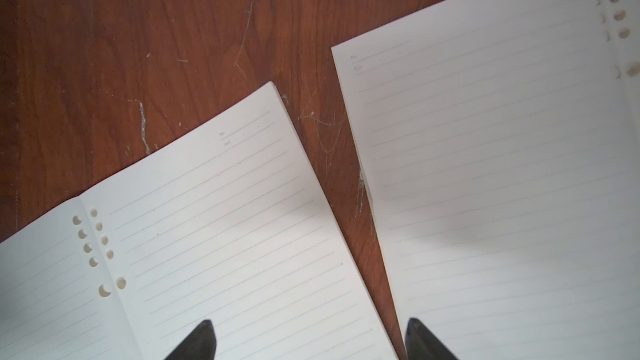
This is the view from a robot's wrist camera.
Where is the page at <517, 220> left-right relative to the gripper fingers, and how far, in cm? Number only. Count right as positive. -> +11.7
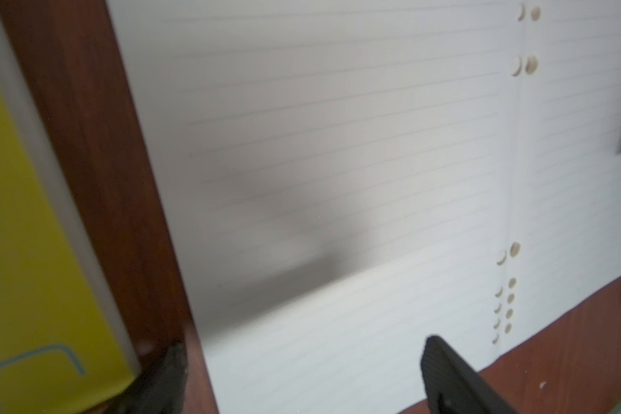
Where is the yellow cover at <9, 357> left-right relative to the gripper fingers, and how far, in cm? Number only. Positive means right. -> -7.9
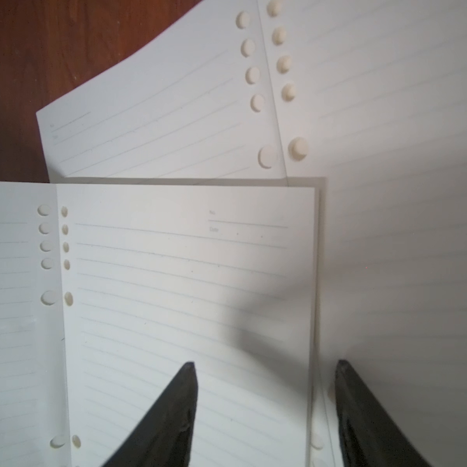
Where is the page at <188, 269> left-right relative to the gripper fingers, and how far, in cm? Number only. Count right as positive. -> -3.8
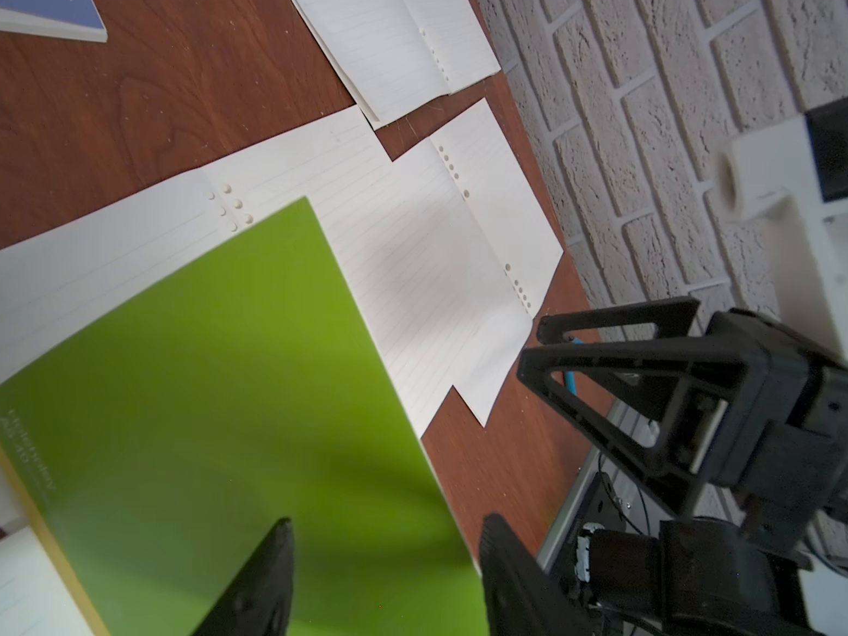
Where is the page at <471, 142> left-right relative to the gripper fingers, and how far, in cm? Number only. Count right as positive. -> +8.3
